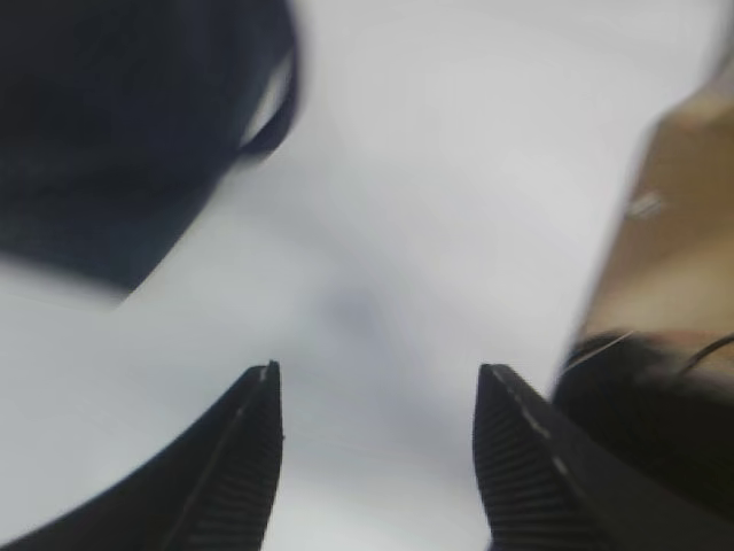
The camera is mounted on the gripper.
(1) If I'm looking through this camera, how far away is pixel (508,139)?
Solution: 40.3 centimetres
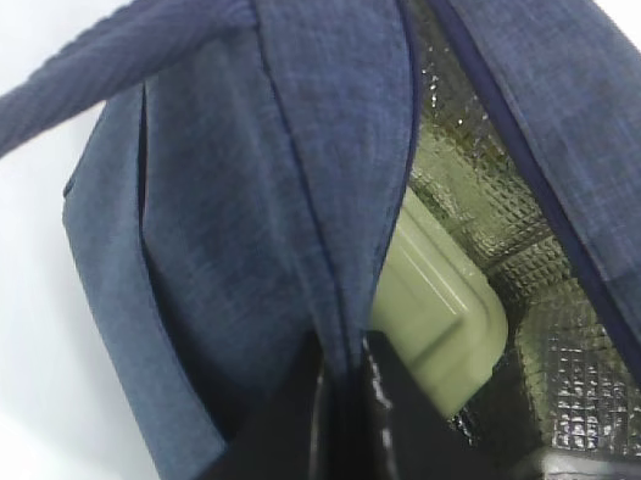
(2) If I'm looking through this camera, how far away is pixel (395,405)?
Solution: 8.9 centimetres
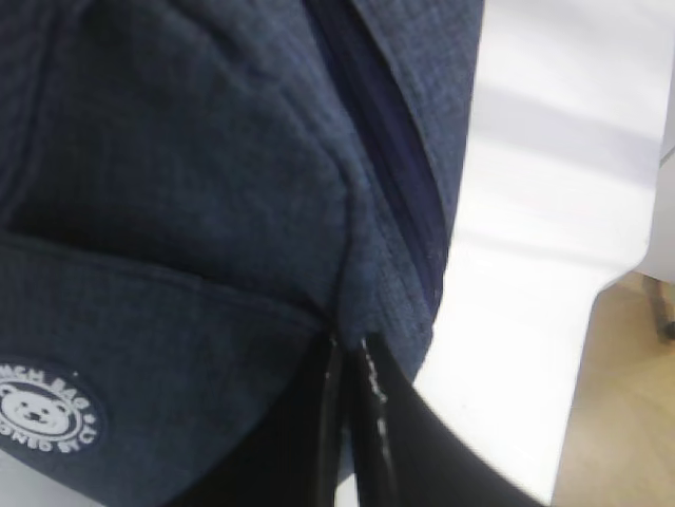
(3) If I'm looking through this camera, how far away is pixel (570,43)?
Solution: 41.2 centimetres
